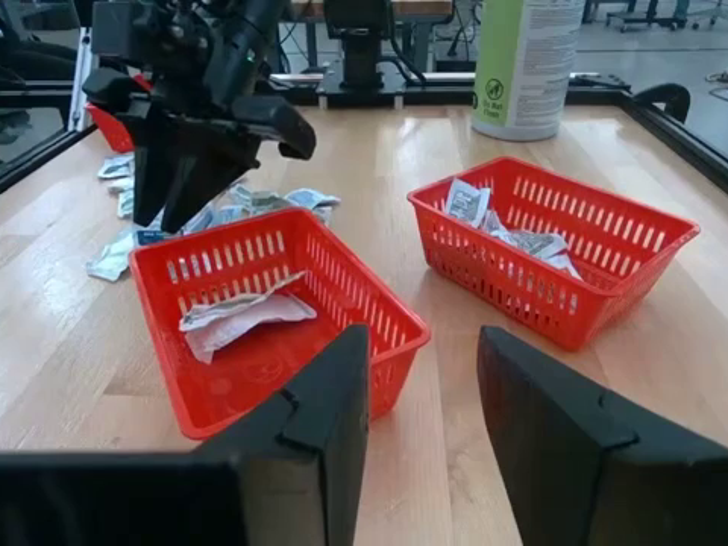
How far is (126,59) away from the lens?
0.294 metres

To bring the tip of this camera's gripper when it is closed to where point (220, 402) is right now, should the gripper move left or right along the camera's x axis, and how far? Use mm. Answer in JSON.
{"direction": "left", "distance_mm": 86}

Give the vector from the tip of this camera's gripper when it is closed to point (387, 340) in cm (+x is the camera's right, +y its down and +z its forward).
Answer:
(0.0, 1.6, 14.3)

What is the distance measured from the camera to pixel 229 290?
31.4 cm

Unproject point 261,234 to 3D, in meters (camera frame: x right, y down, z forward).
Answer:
(-0.065, -0.025, 0.318)

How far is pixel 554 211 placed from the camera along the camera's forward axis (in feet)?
1.195

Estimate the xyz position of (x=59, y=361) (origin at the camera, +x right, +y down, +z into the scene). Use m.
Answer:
(-0.178, 0.052, 0.290)

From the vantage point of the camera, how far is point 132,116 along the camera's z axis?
34.4cm

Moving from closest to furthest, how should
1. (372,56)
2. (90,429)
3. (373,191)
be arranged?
(90,429) < (373,191) < (372,56)

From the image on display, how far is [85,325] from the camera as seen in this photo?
0.317m

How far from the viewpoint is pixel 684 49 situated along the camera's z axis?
332.9 cm

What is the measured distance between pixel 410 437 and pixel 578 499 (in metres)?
0.184

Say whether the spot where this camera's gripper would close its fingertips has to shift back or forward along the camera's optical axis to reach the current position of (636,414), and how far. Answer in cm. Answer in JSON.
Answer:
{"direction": "back", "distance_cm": 4.2}

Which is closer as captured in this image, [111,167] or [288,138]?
[288,138]

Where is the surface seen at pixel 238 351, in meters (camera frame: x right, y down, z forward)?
(-0.073, 0.046, 0.291)

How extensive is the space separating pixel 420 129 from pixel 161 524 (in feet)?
1.983

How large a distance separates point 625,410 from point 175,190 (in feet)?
1.043

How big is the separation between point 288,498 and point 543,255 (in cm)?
31.7

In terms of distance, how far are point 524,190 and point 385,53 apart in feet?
1.396

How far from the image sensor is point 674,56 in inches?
126.52

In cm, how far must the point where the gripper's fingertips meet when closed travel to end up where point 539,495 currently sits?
4.0

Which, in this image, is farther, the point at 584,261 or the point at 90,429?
the point at 584,261

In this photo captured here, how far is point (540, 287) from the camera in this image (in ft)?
0.931

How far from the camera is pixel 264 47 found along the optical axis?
1.166ft

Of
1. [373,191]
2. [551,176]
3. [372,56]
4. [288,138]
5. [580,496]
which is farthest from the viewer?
[372,56]

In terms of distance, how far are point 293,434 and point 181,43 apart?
310 millimetres

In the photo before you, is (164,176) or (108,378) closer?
(108,378)
